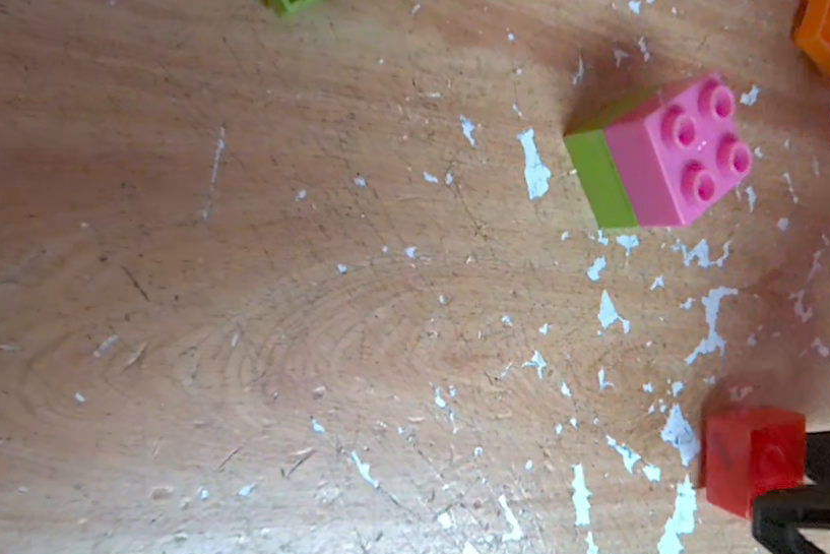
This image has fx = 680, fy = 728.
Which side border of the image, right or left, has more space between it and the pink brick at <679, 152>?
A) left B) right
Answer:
A
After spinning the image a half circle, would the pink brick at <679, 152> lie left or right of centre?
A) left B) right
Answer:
A
